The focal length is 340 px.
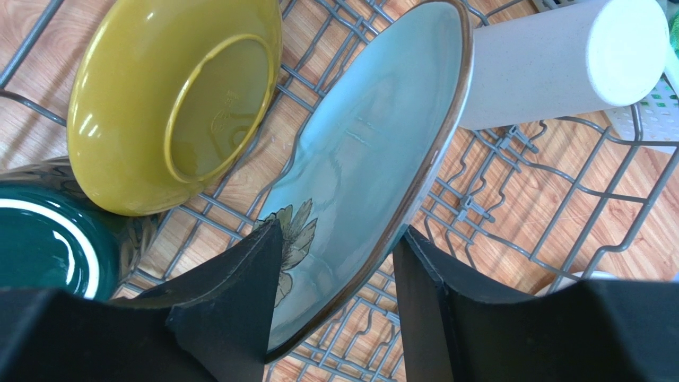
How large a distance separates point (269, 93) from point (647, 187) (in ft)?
1.617

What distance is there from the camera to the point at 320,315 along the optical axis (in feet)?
0.355

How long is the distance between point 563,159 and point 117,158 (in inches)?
16.52

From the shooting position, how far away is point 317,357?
0.311m

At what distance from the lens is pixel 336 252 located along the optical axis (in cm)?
11.8

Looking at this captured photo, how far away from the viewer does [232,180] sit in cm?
26.9

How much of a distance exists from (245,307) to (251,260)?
0.015 metres

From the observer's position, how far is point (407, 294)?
0.096m

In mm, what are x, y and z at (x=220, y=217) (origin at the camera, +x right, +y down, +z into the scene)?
(-90, 22, 270)

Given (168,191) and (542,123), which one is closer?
(168,191)

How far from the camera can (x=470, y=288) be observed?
0.075 meters

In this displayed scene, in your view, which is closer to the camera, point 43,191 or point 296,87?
point 43,191

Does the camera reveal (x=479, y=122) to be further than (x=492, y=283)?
Yes

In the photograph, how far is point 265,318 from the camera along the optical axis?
108 mm

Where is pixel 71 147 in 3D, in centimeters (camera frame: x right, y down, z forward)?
(-10.1, -1.6, 13.0)

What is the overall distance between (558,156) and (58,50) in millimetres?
460

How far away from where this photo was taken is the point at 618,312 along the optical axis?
0.106 ft

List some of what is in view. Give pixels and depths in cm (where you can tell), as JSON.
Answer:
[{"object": "yellow-and-green plate", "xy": [171, 103], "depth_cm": 14.7}, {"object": "tall beige cup", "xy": [557, 67], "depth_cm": 19.7}, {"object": "upright pale green plate", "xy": [375, 151]}, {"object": "dark teal mug", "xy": [40, 239], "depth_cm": 15.3}]
